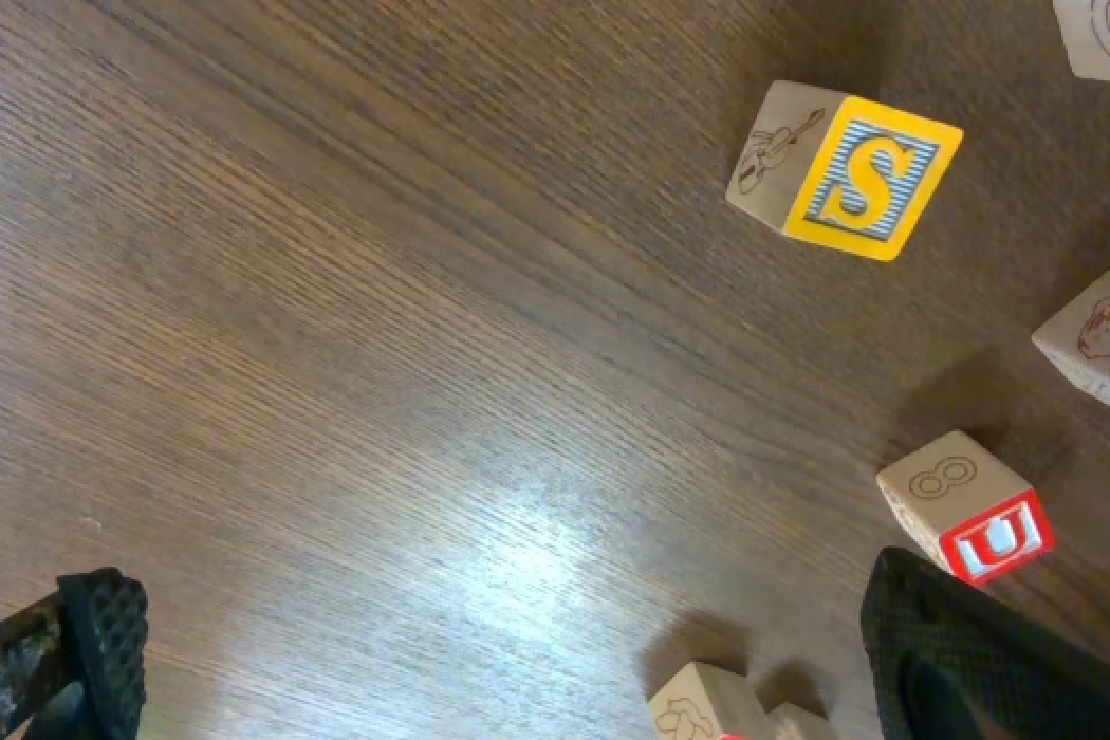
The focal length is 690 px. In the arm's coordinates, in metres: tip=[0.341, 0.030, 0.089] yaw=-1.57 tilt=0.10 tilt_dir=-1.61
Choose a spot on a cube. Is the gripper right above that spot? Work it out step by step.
Cube: at (846, 159)
Going straight down, the gripper lands at: (444, 321)
Offset right in the picture ≈ 0.083 m
Offset up in the picture ≈ 0.047 m
Picture right, in the arm's axes = (cos(yaw), sin(yaw)) = (cos(-1.57), sin(-1.57)) = (0.001, -1.000)
Picture up, in the arm's axes = (-sin(yaw), cos(yaw)) = (1.000, 0.001)
Move = offset right * picture right + offset up * picture up = 0.083 * (0.001, -1.000) + 0.047 * (1.000, 0.001) = (0.047, -0.083) m
New position = tip + move = (0.341, 0.030) + (0.047, -0.083) = (0.388, -0.053) m
Distance to move = sqrt(0.047^2 + (-0.083)^2) = 0.095 m
Lined up (within 0.02 m)? 0.095 >= 0.02, so no
